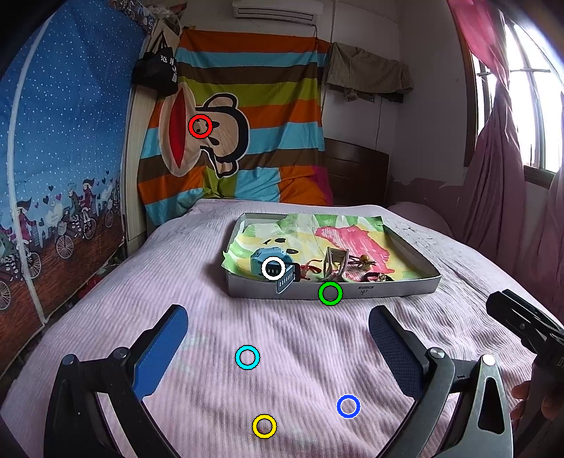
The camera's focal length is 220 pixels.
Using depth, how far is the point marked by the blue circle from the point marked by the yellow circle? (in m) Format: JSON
{"answer_m": 0.086}
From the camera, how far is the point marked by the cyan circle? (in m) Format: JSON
{"answer_m": 0.177}
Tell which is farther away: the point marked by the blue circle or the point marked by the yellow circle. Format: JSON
{"answer": "point marked by the blue circle"}
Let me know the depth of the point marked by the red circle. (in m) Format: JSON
{"answer_m": 1.233}
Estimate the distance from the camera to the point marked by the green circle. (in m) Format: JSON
{"answer_m": 0.273}
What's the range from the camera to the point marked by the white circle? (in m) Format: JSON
{"answer_m": 0.267}
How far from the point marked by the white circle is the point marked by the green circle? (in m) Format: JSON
{"answer_m": 0.083}
